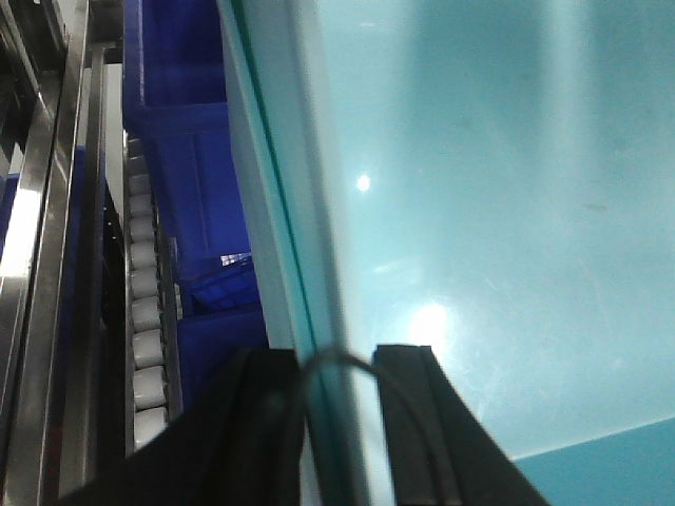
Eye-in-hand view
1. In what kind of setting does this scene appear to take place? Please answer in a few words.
An industrial or warehouse-like setting
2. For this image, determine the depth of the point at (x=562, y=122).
23.0 cm
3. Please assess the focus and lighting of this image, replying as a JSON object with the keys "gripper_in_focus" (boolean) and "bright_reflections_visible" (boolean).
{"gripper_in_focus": false, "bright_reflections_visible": true}
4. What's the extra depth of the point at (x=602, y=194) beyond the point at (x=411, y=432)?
14.9 cm
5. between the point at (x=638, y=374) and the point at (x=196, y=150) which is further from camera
The point at (x=196, y=150)
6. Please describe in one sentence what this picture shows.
A dark gripper with two blurred fingers is positioned over the edge of a smooth light blue container, with dark blue plastic containers and a metal frame holding a row of pale rollers to the left.
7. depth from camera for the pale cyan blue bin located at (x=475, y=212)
21.8 cm
